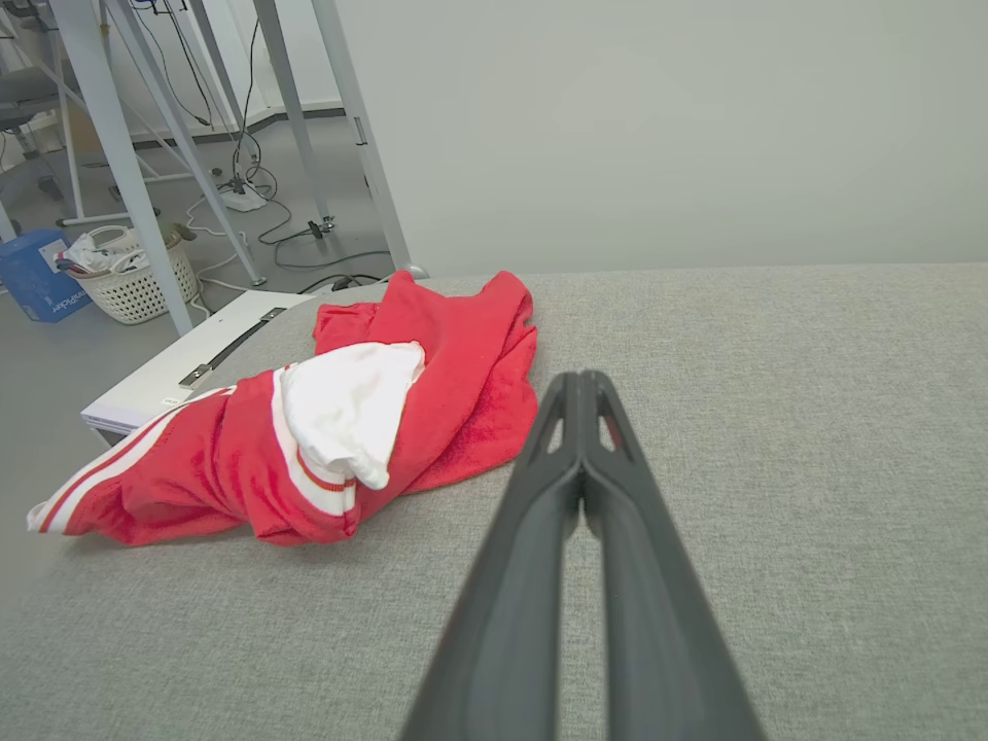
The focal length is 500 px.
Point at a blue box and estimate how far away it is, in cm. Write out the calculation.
Location: (41, 286)
Endpoints: (19, 236), (58, 320)
Apparent size = √((58 - 19)² + (320 - 236)²) = 93 px
True size ≈ 21.4 cm
Distance from the camera = focal length · true size / apparent size = 500 · 21.4 / 93 = 115.1 cm
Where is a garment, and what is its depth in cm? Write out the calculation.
Location: (252, 456)
Endpoints: (64, 533), (398, 425)
Apparent size = √((398 - 64)² + (533 - 425)²) = 351 px
True size ≈ 18.6 cm
Distance from the camera = focal length · true size / apparent size = 500 · 18.6 / 351 = 26.5 cm
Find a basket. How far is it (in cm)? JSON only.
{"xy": [124, 291], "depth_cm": 112.5}
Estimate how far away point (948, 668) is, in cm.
18.5
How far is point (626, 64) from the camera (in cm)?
54.7
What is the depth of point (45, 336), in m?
1.201
